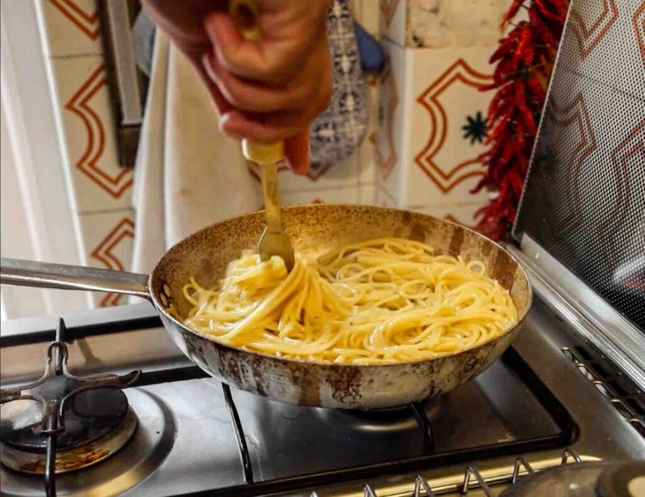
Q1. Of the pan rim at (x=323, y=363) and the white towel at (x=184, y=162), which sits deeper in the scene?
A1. white towel

